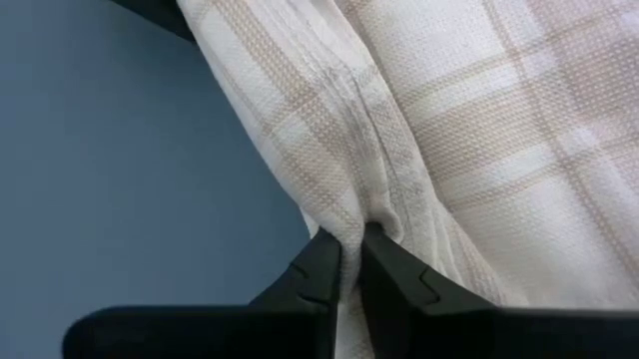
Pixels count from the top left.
Operator: Depth of point (72, 19) from the viewer? I need it in centimeters.
Robot: Point (72, 19) sits about 15.6 centimetres away.
Operator: Give me the depth of point (402, 288). I need it in centimeters.
Robot: Estimated at 6.6 centimetres.
Operator: How far away does point (136, 242) sit from the point where this was shot? I need it in centimeters.
Robot: Around 14.3 centimetres.
